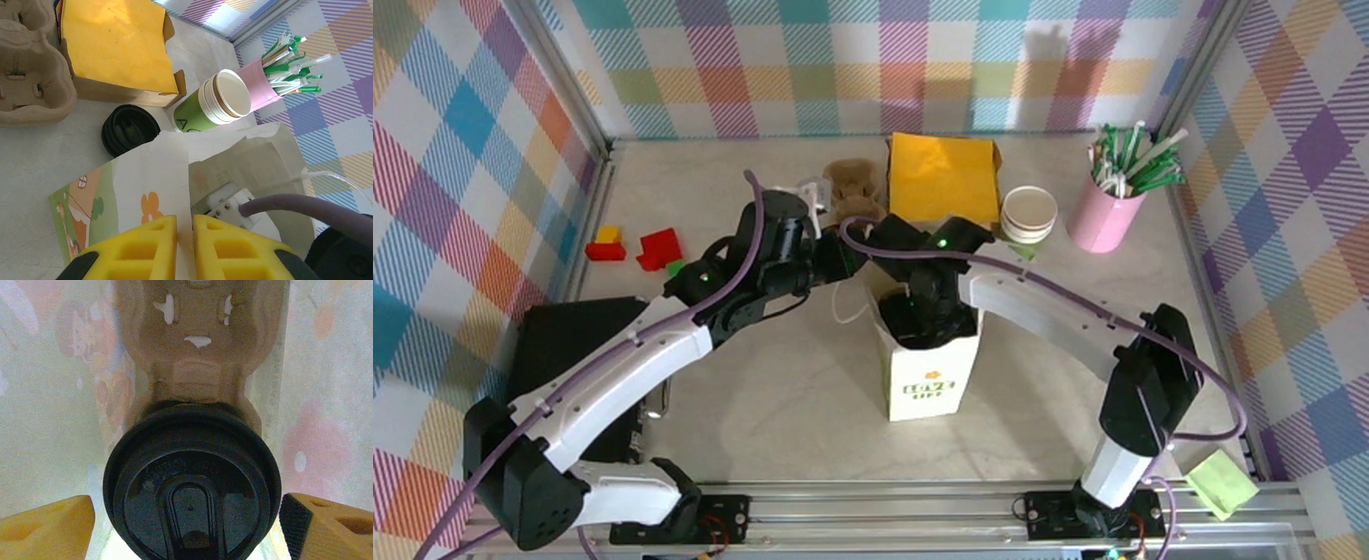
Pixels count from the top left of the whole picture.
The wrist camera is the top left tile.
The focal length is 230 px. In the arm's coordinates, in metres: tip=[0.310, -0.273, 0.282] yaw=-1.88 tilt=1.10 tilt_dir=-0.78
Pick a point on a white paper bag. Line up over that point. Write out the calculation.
White paper bag: at (145, 181)
Where the gripper would land: (37, 245)
Gap right in the picture ≈ 0.002 m
Gap up in the picture ≈ 0.028 m
Picture right, in the arm's axes = (cos(yaw), sin(yaw)) = (cos(-1.88), sin(-1.88)) = (-0.304, -0.953)
Picture up, in the arm's axes = (-sin(yaw), cos(yaw)) = (0.953, -0.304)
Move = gap right * picture right + gap up * picture up = 0.002 * (-0.304, -0.953) + 0.028 * (0.953, -0.304) = (0.026, -0.010) m
Goal = tip + move = (0.310, -0.273) + (0.026, -0.010) = (0.336, -0.283) m
Distance to move = sqrt(0.026^2 + (-0.010)^2) = 0.028 m
Lined up already (within 0.02 m)? 0.028 >= 0.02, so no
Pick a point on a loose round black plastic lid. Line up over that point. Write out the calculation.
Loose round black plastic lid: at (129, 129)
Where the gripper would land: (37, 245)
Gap right in the picture ≈ 0.082 m
Gap up in the picture ≈ 0.170 m
Picture right, in the arm's axes = (cos(yaw), sin(yaw)) = (cos(-1.88), sin(-1.88)) = (-0.304, -0.953)
Picture up, in the arm's axes = (-sin(yaw), cos(yaw)) = (0.953, -0.304)
Move = gap right * picture right + gap up * picture up = 0.082 * (-0.304, -0.953) + 0.170 * (0.953, -0.304) = (0.137, -0.130) m
Goal = tip + move = (0.310, -0.273) + (0.137, -0.130) = (0.447, -0.403) m
Distance to move = sqrt(0.137^2 + (-0.130)^2) = 0.189 m
Lined up already (within 0.02 m)? 0.189 >= 0.02, so no
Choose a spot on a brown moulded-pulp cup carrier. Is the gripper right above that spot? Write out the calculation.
Brown moulded-pulp cup carrier: at (29, 76)
Where the gripper would land: (37, 245)
Gap right in the picture ≈ -0.066 m
Gap up in the picture ≈ 0.200 m
Picture right, in the arm's axes = (cos(yaw), sin(yaw)) = (cos(-1.88), sin(-1.88)) = (-0.304, -0.953)
Picture up, in the arm's axes = (-sin(yaw), cos(yaw)) = (0.953, -0.304)
Move = gap right * picture right + gap up * picture up = -0.066 * (-0.304, -0.953) + 0.200 * (0.953, -0.304) = (0.211, 0.002) m
Goal = tip + move = (0.310, -0.273) + (0.211, 0.002) = (0.521, -0.271) m
Distance to move = sqrt(0.211^2 + 0.002^2) = 0.211 m
Lined up (within 0.02 m)? 0.211 >= 0.02, so no
